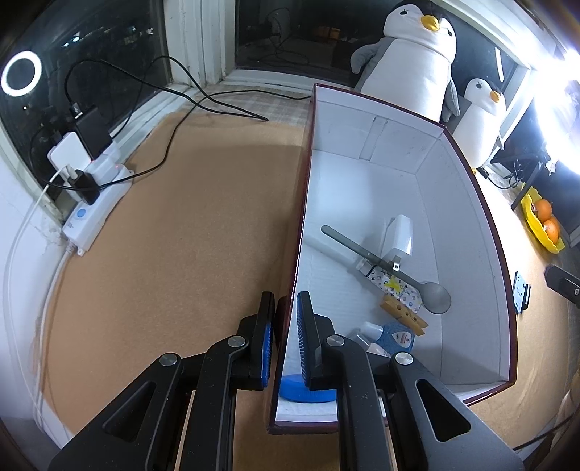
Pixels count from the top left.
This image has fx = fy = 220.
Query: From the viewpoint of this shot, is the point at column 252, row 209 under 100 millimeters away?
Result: No.
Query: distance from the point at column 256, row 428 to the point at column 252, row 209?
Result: Approx. 219 millimeters.
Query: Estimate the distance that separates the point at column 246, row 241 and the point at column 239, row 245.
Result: Approx. 9 millimeters.
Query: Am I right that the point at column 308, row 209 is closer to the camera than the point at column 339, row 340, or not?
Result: No.
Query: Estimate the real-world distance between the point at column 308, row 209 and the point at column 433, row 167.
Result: Approx. 194 millimeters.
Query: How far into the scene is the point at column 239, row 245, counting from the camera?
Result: Approx. 219 millimeters.
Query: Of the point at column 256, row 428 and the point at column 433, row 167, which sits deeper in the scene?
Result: The point at column 433, row 167.
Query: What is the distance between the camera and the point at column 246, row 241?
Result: Approx. 222 millimeters.
